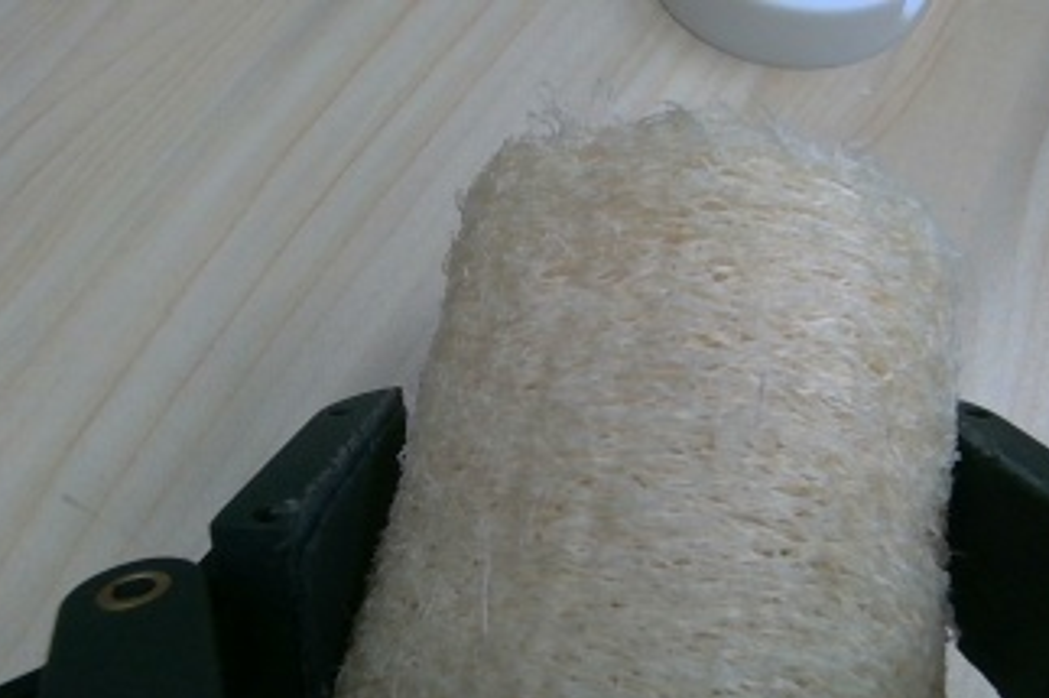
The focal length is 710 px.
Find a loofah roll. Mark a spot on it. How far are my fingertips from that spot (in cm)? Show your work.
Where the fingertips would meet: pixel (648, 430), depth ≈ 11.2 cm
Loofah roll: pixel (657, 605), depth ≈ 5.6 cm
Ahead = object depth - fingertip depth = 5.6 - 11.2 = -5.6 cm
Right of the fingertips ≈ -0.5 cm
Down from the fingertips ≈ 1.1 cm
Total distance = sqrt(ahead^2 + right^2 + down^2) = sqrt((-5.6)^2 + (-0.5)^2 + 1.1^2) = 5.7 cm
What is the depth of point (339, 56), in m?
0.158
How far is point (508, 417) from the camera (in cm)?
6.5
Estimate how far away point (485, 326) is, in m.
0.070
